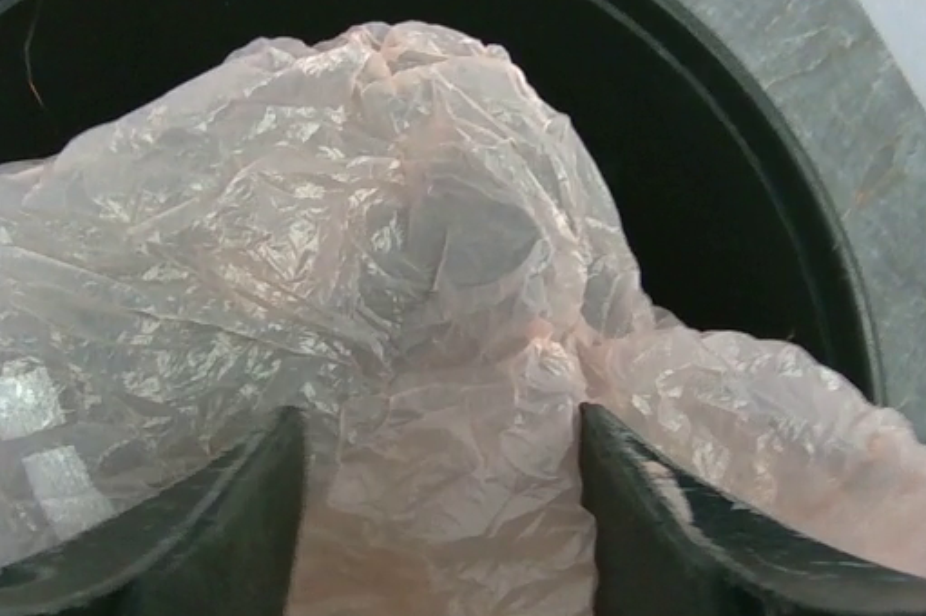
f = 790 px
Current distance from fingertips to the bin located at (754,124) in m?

The bin located at (754,124) is located 0.115 metres from the end effector's fingertips.

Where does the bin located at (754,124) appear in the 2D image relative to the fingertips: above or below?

The bin located at (754,124) appears above the fingertips in the 2D image.

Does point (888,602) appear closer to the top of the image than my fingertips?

No.

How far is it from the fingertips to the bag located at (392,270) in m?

From the end effector fingertips to the bag located at (392,270) it is 0.032 metres.

